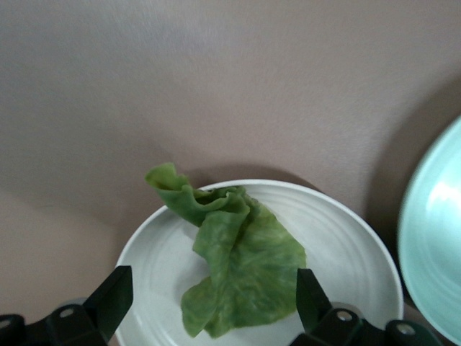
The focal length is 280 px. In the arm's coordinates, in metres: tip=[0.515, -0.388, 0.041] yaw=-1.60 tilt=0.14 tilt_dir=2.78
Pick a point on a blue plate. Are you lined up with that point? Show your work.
Blue plate: pixel (429, 223)
Going straight down, the gripper lands at: (217, 267)
Offset right in the image ≈ 0.141 m
Offset up in the image ≈ 0.023 m
Image right, in the arm's axes = (cos(yaw), sin(yaw)) = (cos(-1.60), sin(-1.60)) = (-0.029, -1.000)
Image up, in the arm's axes = (-sin(yaw), cos(yaw)) = (1.000, -0.029)
Move = offset right × image right + offset up × image up = 0.141 × (-0.029, -1.000) + 0.023 × (1.000, -0.029) = (0.019, -0.142) m
Goal = tip + move = (0.515, -0.388) + (0.019, -0.142) = (0.534, -0.530) m
Distance to move = √(0.019² + (-0.142)²) = 0.143 m
Lined up (within 0.02 m)? 0.143 ≥ 0.02, so no
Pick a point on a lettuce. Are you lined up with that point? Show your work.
Lettuce: pixel (253, 257)
Going straight down, the gripper lands at: (217, 267)
Offset right in the image ≈ 0.024 m
Offset up in the image ≈ 0.002 m
Image right, in the arm's axes = (cos(yaw), sin(yaw)) = (cos(-1.60), sin(-1.60)) = (-0.029, -1.000)
Image up, in the arm's axes = (-sin(yaw), cos(yaw)) = (1.000, -0.029)
Move = offset right × image right + offset up × image up = 0.024 × (-0.029, -1.000) + 0.002 × (1.000, -0.029) = (0.001, -0.024) m
Goal = tip + move = (0.515, -0.388) + (0.001, -0.024) = (0.516, -0.412) m
Distance to move = √(0.001² + (-0.024)²) = 0.024 m
Lined up (within 0.02 m)? 0.024 ≥ 0.02, so no
